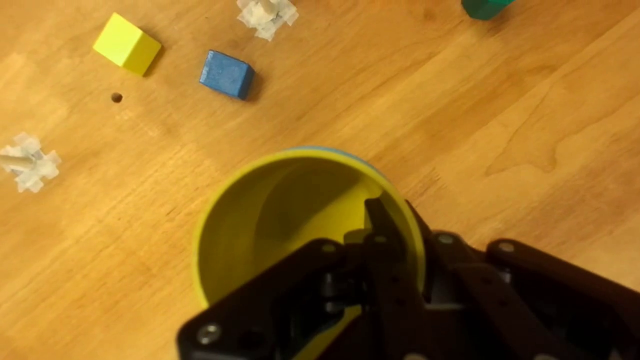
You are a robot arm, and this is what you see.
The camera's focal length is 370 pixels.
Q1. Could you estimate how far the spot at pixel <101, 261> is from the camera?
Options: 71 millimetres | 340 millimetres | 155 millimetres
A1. 340 millimetres

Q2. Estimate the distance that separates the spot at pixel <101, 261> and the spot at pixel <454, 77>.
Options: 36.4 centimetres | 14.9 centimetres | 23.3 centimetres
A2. 36.4 centimetres

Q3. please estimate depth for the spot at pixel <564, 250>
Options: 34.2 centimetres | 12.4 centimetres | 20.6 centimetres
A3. 34.2 centimetres

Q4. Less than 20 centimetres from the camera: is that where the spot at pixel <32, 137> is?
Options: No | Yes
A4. No

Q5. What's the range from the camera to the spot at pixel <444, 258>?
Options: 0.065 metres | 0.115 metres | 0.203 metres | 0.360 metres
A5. 0.115 metres

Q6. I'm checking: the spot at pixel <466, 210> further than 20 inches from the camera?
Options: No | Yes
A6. No

